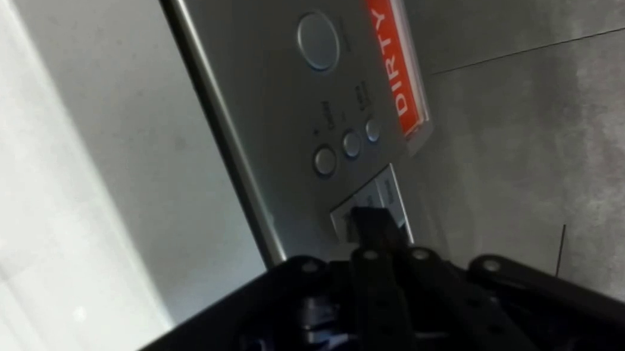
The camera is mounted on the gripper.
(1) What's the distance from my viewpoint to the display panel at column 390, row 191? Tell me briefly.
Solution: Looks like 7.6 inches.
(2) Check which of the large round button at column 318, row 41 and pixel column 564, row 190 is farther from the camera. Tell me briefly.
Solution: Looks like pixel column 564, row 190.
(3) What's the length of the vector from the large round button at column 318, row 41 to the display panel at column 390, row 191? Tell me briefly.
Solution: Around 2.8 inches.
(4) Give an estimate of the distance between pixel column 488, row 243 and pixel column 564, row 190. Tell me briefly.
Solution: Just about 7.4 inches.
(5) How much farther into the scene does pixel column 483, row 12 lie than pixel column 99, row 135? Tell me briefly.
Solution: I'd say 27.1 inches.
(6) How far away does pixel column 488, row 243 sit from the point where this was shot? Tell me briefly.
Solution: Maybe 38.3 inches.
